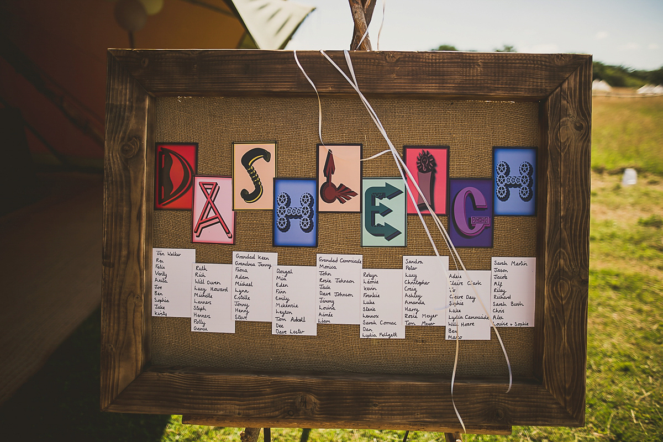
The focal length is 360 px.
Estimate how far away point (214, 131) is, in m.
0.789
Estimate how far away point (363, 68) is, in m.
0.748
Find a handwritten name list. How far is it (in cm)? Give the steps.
Pixel: (424, 290)
Edge pixels: (424, 325), (425, 256)
Span in the image = sqrt((425 - 424)**2 + (325 - 256)**2) = 69 px
True span ~ 14.9 cm
Depth = focal length * true span / span in the image = 360 * 14.9 / 69 = 77.7 cm
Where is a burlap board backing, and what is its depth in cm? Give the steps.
Pixel: (342, 229)
Edge pixels: (154, 231), (533, 221)
Span in the image = sqrt((533 - 154)**2 + (231 - 221)**2) = 379 px
True span ~ 83.1 cm
Depth = focal length * true span / span in the image = 360 * 83.1 / 379 = 78.9 cm
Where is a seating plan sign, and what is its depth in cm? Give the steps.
Pixel: (347, 238)
Edge pixels: (105, 232), (585, 245)
Span in the image = sqrt((585 - 105)**2 + (245 - 232)**2) = 480 px
True span ~ 103.9 cm
Depth = focal length * true span / span in the image = 360 * 103.9 / 480 = 77.9 cm
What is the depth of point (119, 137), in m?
0.760
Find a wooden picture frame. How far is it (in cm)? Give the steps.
Pixel: (349, 388)
Edge pixels: (104, 245), (588, 245)
Span in the image = 588 - 104 = 484 px
True span ~ 101.9 cm
Depth = focal length * true span / span in the image = 360 * 101.9 / 484 = 75.8 cm
